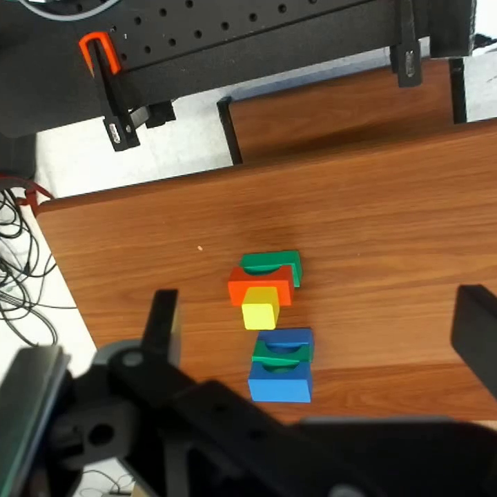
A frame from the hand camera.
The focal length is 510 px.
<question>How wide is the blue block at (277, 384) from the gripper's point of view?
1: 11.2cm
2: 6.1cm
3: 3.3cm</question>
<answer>3</answer>
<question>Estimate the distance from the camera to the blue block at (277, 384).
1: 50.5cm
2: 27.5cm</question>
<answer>1</answer>
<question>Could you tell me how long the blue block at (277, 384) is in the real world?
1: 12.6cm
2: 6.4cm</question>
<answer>2</answer>
